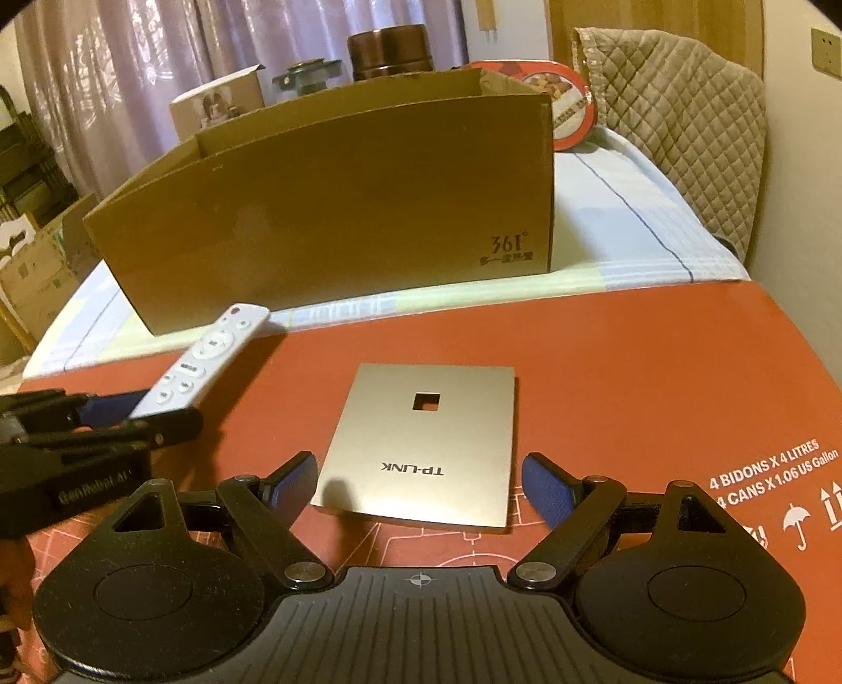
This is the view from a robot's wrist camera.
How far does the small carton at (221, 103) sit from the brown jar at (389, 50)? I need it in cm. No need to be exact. ~23 centimetres
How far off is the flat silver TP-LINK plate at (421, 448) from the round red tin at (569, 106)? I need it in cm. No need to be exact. ~46 centimetres
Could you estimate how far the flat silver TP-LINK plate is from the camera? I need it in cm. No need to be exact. ~18 centimetres
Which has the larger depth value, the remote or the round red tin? The round red tin
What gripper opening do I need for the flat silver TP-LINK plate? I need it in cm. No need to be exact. ~9 centimetres
